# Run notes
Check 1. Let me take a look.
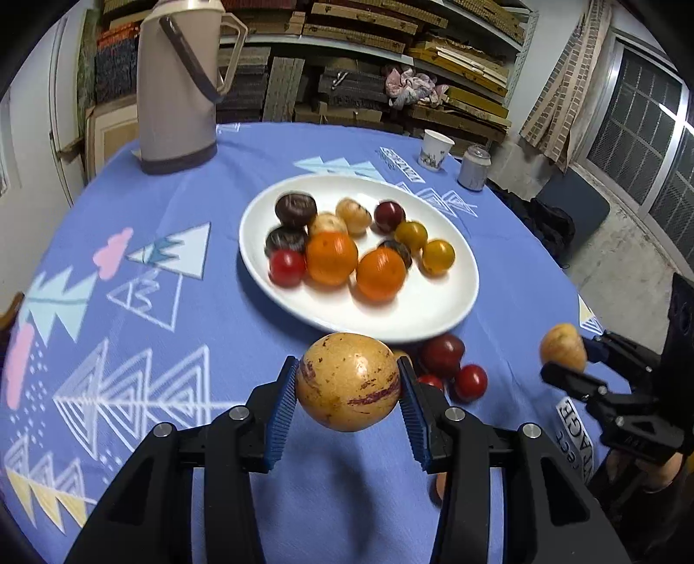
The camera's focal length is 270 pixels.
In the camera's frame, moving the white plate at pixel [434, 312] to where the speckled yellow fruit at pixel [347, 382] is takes 0.085 metres left, 0.015 metres down and 0.159 metres back.
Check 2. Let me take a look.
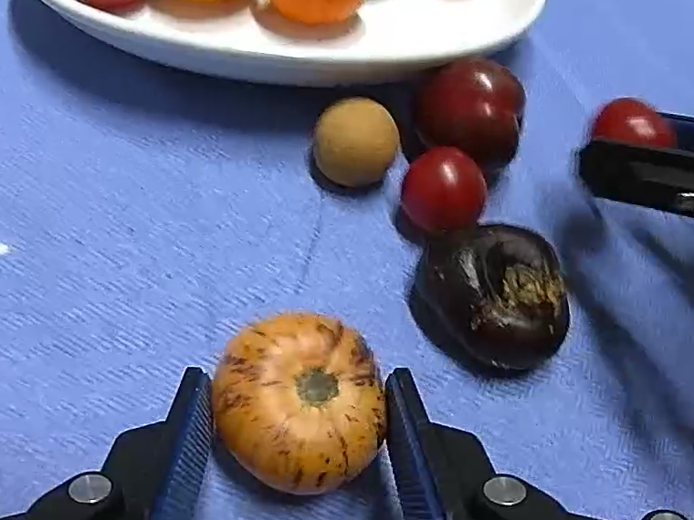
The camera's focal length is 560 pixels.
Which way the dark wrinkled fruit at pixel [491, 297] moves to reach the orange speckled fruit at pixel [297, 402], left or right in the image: left.
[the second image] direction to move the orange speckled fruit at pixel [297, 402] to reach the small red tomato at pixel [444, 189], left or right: right
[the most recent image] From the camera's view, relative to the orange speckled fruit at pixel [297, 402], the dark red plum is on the right.
